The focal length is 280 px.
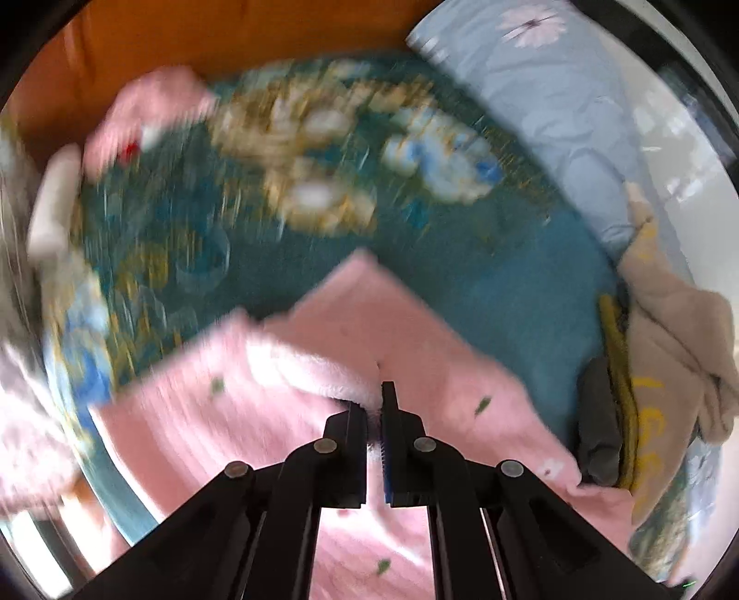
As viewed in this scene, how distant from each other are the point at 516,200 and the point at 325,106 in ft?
0.996

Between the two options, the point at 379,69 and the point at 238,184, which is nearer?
the point at 238,184

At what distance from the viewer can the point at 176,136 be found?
0.252 m

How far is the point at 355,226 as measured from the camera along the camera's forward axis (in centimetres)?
26.3

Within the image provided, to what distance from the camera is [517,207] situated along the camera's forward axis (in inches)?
13.42

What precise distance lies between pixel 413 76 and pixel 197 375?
61.8 cm

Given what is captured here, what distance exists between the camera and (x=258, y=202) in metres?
0.248

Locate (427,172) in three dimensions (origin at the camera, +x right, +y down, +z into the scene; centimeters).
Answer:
(7.2, -17.1, 31.9)

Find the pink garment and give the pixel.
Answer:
[407, 333]

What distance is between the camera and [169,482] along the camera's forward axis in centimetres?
13.1

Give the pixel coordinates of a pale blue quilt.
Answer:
[545, 93]

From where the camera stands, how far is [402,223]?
278 mm

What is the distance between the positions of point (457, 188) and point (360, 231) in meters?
0.154

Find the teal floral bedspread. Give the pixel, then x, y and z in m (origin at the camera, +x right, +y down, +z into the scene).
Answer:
(485, 273), at (0.122, -0.040, 0.280)

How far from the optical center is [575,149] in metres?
0.344

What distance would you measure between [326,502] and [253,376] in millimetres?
128

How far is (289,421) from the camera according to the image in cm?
17.1

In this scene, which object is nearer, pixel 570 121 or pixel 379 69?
pixel 570 121

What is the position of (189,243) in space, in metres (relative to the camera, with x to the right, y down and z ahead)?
(-0.162, -0.062, 0.216)

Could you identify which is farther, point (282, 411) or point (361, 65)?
point (361, 65)
